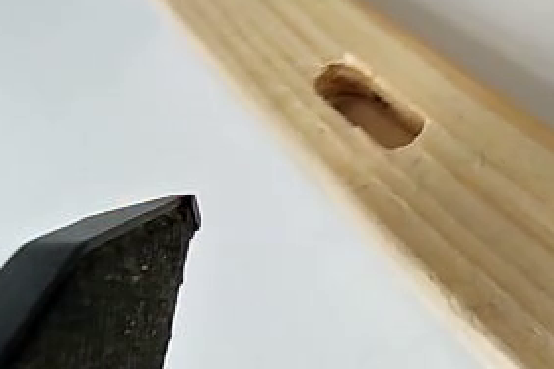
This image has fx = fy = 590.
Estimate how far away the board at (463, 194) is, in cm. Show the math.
Physical span ≈ 3.9 cm
Endpoints: (398, 253), (541, 125)
Span in the image = sqrt((541 - 398)^2 + (253 - 125)^2) = 192 px
Distance = focal length * physical span / span in the image = 590 * 3.9 / 192 = 12.0 cm
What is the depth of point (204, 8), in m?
0.186
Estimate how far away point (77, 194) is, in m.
0.171
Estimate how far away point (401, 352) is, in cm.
11.5
